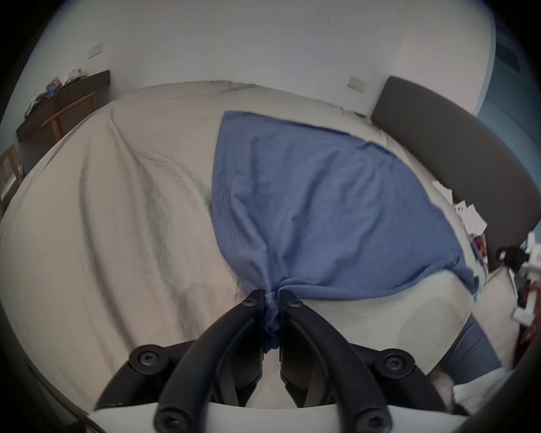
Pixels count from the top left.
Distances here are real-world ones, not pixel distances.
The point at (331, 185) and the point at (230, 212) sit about 19.1 cm from each other.
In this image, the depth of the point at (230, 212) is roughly 20.4 cm.
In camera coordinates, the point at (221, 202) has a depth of 21.5 cm.
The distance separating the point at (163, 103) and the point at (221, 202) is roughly 61.9 cm.
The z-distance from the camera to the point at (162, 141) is 28.8 cm.
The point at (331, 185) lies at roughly 29.1 cm from the camera.
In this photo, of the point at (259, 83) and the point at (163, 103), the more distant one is the point at (259, 83).
